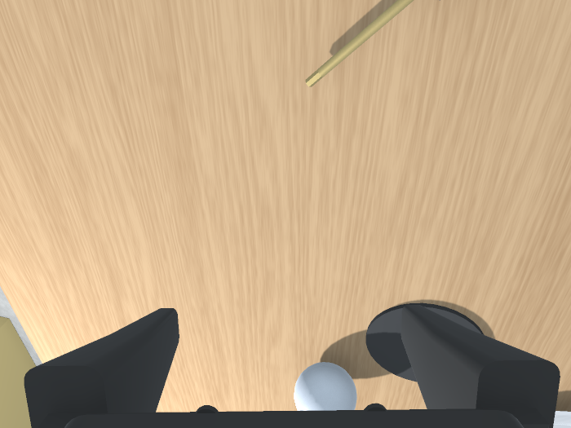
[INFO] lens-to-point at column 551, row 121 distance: 0.248 metres
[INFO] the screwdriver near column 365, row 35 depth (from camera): 0.233 metres
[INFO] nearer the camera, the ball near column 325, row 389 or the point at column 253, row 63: The point at column 253, row 63
